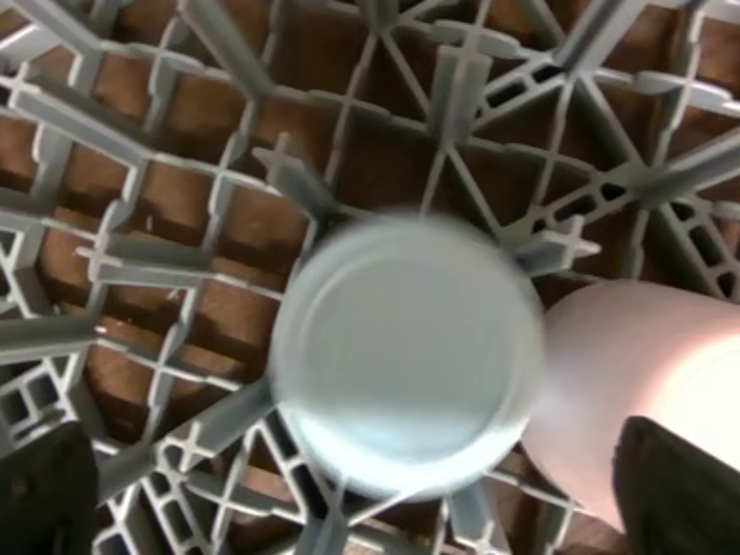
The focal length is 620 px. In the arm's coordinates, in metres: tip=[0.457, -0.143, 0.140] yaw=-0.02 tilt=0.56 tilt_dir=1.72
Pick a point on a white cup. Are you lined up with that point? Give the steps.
White cup: at (729, 422)
Where the gripper would land: (361, 431)
Gap right in the picture ≈ 0.073 m
Gap up in the picture ≈ 0.004 m
Picture right, in the arm's axes = (cos(yaw), sin(yaw)) = (cos(-0.02), sin(-0.02)) = (1.000, -0.020)
Picture up, in the arm's axes = (-sin(yaw), cos(yaw)) = (0.020, 1.000)
Move = gap right * picture right + gap up * picture up = 0.073 * (1.000, -0.020) + 0.004 * (0.020, 1.000) = (0.073, 0.003) m
Target = tip + move = (0.457, -0.143) + (0.073, 0.003) = (0.530, -0.140) m
Length of the move = sqrt(0.073^2 + 0.003^2) = 0.073 m
Lined up (within 0.02 m)? 0.073 >= 0.02, so no
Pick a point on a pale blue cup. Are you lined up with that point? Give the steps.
Pale blue cup: at (405, 355)
Where the gripper would land: (361, 431)
Gap right in the picture ≈ 0.010 m
Gap up in the picture ≈ 0.016 m
Picture right, in the arm's axes = (cos(yaw), sin(yaw)) = (cos(-0.02), sin(-0.02)) = (1.000, -0.020)
Picture up, in the arm's axes = (-sin(yaw), cos(yaw)) = (0.020, 1.000)
Move = gap right * picture right + gap up * picture up = 0.010 * (1.000, -0.020) + 0.016 * (0.020, 1.000) = (0.010, 0.016) m
Target = tip + move = (0.457, -0.143) + (0.010, 0.016) = (0.467, -0.127) m
Length of the move = sqrt(0.010^2 + 0.016^2) = 0.019 m
Lined up (within 0.02 m)? 0.019 < 0.02, so yes
